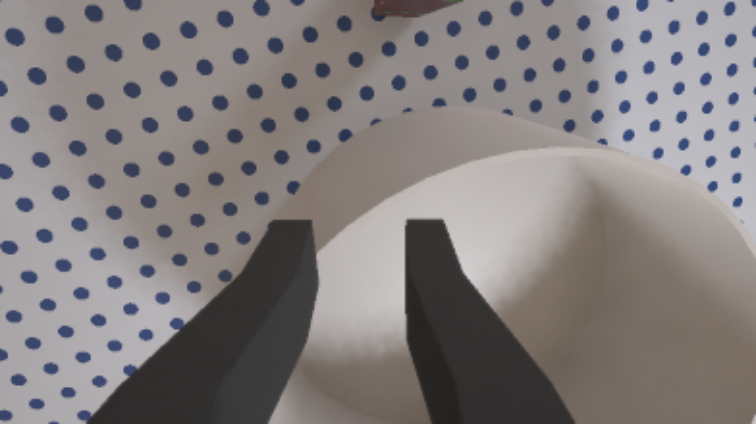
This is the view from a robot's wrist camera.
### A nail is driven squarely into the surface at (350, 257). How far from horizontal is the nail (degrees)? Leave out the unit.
90

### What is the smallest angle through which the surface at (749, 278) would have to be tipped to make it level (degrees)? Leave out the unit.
90

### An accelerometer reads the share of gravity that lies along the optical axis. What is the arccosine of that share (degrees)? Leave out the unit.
21

